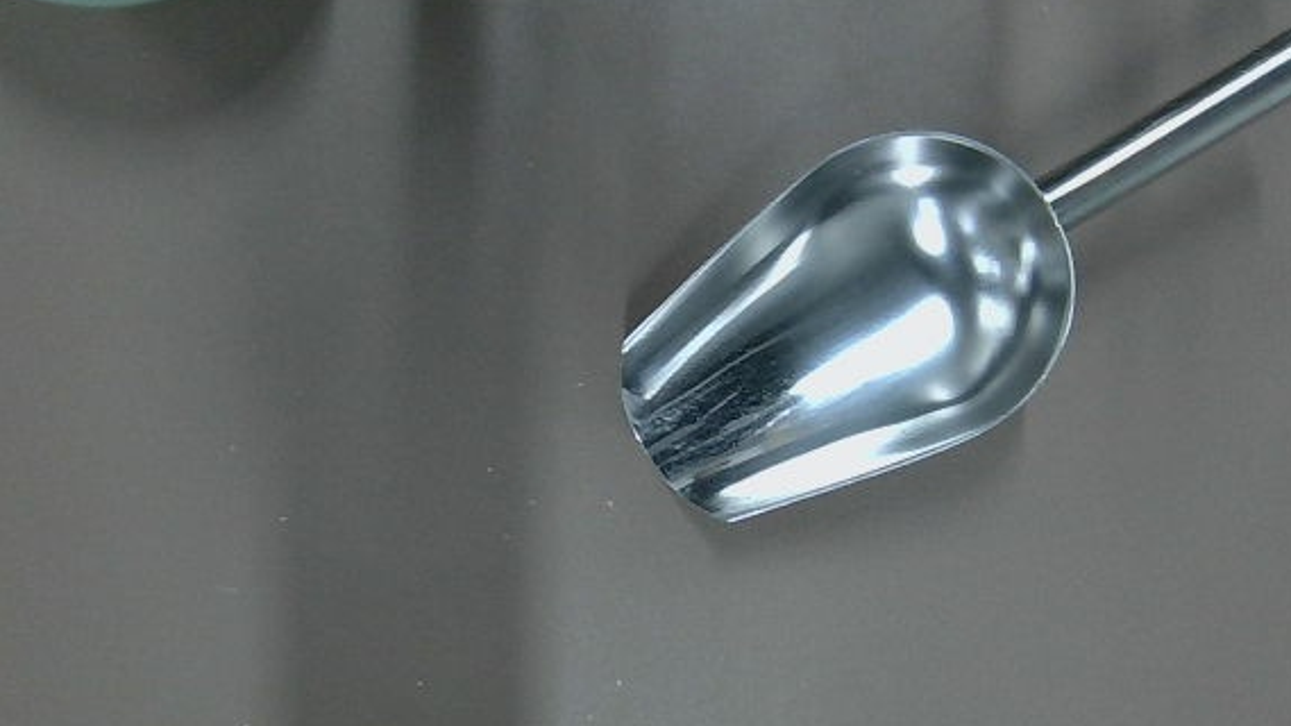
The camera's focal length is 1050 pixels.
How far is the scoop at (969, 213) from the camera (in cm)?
31.6
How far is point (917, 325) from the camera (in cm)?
33.3
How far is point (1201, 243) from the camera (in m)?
0.35
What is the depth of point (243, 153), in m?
0.36
